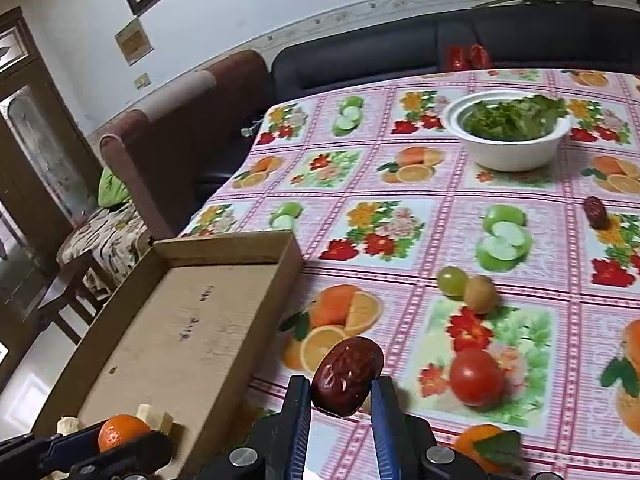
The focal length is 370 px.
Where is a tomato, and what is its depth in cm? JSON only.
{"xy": [477, 381], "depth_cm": 19.0}
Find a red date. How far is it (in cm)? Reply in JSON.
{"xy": [343, 378], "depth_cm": 12.1}
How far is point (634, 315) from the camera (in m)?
0.20
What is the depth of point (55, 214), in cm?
238.3
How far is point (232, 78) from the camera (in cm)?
147.5
